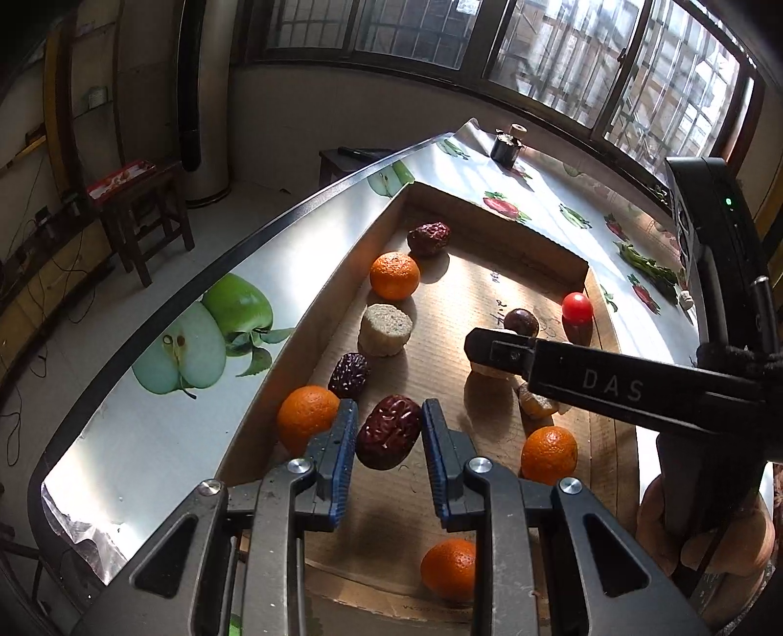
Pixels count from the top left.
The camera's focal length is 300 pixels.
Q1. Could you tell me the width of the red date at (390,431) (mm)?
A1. About 21 mm.

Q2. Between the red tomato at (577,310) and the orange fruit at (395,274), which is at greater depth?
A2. The red tomato.

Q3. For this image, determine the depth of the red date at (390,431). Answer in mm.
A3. About 106 mm.

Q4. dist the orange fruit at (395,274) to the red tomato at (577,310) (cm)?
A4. About 16.3 cm.

